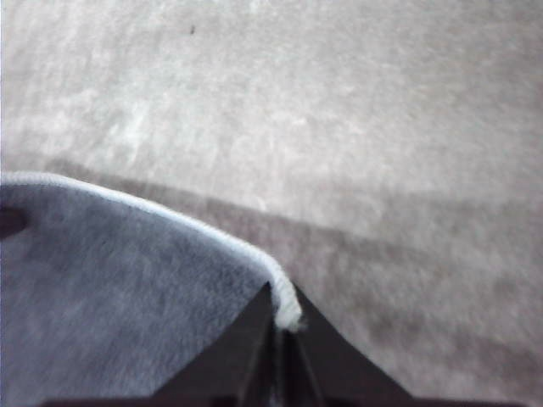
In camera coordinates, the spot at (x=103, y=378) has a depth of 170 mm.
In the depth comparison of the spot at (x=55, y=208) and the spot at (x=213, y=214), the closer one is the spot at (x=213, y=214).
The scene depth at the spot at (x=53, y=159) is 238 mm.
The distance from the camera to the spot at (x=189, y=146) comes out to 176 mm.
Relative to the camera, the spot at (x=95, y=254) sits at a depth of 191 mm.
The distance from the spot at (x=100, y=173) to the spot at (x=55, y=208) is 32 mm.
